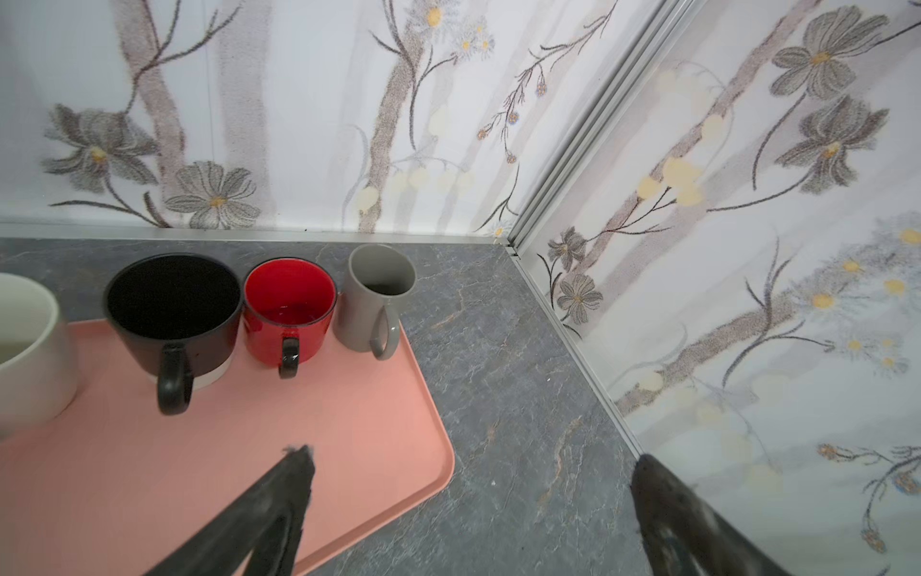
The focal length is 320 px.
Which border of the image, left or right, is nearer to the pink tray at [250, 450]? left
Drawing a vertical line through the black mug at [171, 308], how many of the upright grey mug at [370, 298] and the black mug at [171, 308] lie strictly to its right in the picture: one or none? one
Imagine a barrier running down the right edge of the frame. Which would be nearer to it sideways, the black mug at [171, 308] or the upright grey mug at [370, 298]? the upright grey mug
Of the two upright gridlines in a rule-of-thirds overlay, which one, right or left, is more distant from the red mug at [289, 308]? right
